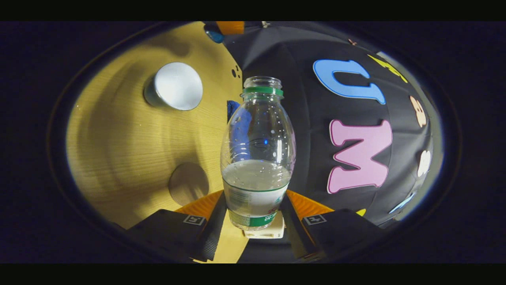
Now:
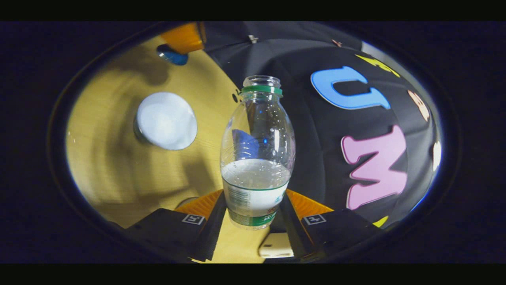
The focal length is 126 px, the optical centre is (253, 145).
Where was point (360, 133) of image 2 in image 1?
[349, 119]
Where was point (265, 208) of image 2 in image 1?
moved
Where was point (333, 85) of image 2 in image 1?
[334, 74]
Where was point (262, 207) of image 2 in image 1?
moved
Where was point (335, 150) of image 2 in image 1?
[322, 130]
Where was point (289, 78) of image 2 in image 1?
[292, 61]
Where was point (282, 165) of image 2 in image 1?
moved
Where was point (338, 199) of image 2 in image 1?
[320, 179]
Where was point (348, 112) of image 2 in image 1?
[342, 99]
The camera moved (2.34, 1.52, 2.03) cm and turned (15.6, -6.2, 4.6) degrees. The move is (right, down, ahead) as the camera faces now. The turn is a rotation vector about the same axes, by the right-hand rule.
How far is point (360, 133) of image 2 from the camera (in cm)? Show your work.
Match in image 1: (349, 119)
Lens distortion: too large to triangulate
Depth ≈ 35.6 cm
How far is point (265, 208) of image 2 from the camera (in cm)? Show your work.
Match in image 1: it moved, so can't triangulate
Depth ≈ 10.6 cm
